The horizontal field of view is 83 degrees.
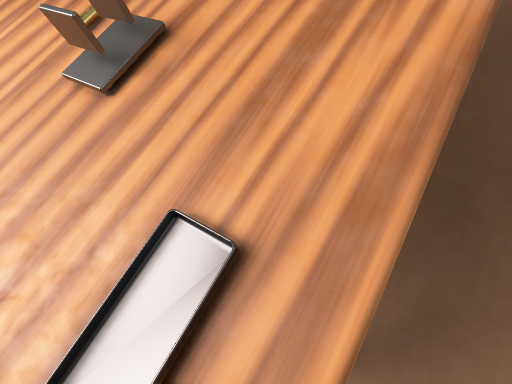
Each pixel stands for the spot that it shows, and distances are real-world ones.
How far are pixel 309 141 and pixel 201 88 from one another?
18.2 cm

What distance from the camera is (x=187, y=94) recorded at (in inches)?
16.20

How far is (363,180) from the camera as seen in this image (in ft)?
0.992

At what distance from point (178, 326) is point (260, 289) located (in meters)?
0.084

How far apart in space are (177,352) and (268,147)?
9.10 inches

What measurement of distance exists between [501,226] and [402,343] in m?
0.523

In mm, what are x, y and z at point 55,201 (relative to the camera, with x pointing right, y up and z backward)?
(-258, -12, -370)

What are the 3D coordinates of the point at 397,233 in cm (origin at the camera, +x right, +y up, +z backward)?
(13.5, -4.0, -27.4)

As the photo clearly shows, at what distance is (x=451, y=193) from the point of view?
1.051 m

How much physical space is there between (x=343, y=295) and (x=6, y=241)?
1.319 feet

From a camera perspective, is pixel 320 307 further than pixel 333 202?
No

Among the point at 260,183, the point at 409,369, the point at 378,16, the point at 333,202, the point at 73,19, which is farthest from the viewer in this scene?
the point at 409,369

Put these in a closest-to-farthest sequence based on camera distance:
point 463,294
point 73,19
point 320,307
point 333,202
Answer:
1. point 320,307
2. point 333,202
3. point 73,19
4. point 463,294

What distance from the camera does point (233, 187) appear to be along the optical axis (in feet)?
1.079

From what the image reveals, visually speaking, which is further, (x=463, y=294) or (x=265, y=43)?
(x=463, y=294)

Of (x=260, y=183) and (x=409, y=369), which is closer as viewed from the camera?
(x=260, y=183)

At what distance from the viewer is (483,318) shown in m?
0.869

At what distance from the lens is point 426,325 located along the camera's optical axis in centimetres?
88.9

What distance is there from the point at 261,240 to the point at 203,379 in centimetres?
13.2

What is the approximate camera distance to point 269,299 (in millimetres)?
268

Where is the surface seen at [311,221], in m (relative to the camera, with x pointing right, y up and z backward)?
(0.057, -0.030, -0.294)

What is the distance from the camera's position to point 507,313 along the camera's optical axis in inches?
34.00

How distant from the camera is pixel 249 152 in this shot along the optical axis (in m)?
0.346
